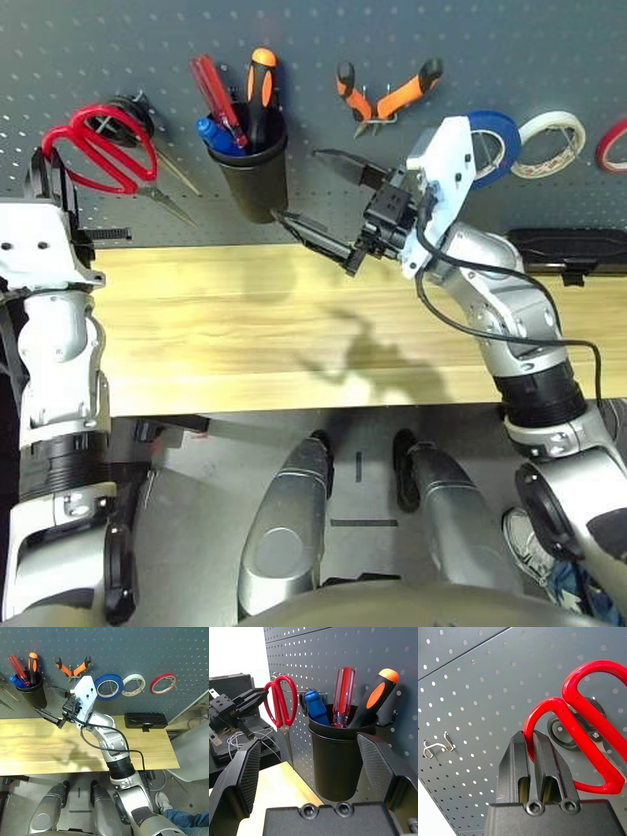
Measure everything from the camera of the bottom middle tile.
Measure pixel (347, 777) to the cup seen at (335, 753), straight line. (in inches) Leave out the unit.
1.8
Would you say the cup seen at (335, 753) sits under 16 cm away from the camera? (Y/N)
N
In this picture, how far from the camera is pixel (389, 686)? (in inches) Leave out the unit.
8.2
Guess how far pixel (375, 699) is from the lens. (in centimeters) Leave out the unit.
21.8
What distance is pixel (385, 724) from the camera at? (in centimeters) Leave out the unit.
23.9
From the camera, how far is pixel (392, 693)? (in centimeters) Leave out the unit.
22.3
